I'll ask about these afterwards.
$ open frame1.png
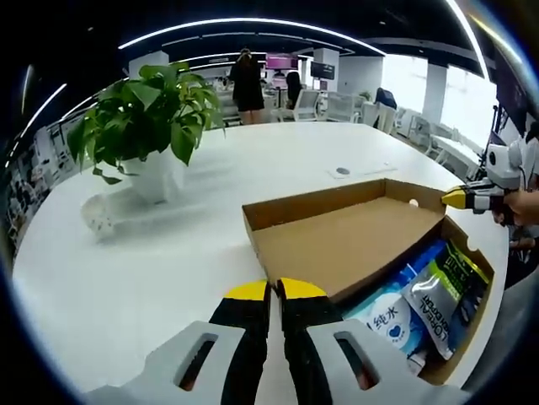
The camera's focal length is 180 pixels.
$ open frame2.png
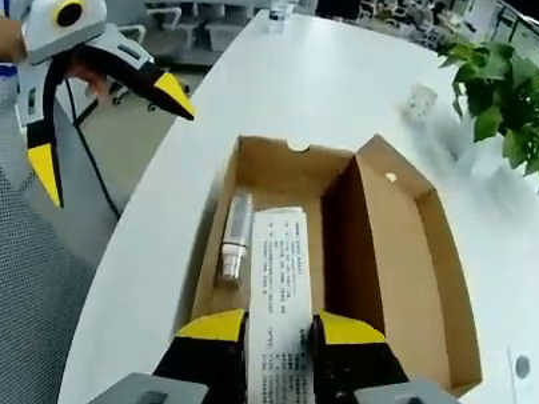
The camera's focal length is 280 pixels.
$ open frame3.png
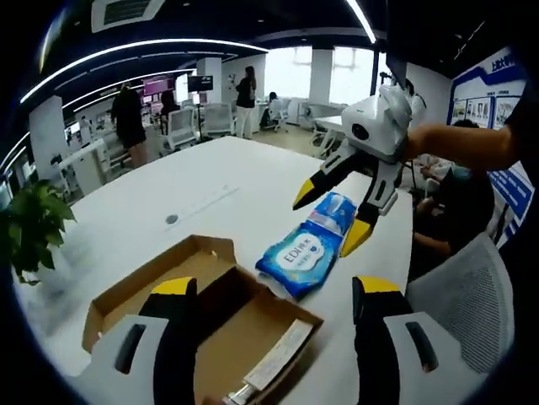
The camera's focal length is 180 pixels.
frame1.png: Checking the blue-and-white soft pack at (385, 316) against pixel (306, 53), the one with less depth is the blue-and-white soft pack at (385, 316).
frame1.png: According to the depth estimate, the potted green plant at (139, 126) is 21 cm from the camera.
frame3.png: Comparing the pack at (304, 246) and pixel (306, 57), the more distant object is pixel (306, 57).
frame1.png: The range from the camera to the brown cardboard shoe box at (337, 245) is 19 cm.
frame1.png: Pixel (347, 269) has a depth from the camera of 15 cm.
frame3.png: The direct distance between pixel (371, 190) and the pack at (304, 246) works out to 21 cm.
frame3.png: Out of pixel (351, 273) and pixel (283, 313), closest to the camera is pixel (283, 313).
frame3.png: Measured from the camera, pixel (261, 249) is 39 cm away.
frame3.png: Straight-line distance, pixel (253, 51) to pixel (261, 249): 661 cm.
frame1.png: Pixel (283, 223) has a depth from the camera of 25 cm.
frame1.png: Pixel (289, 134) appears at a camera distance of 73 cm.
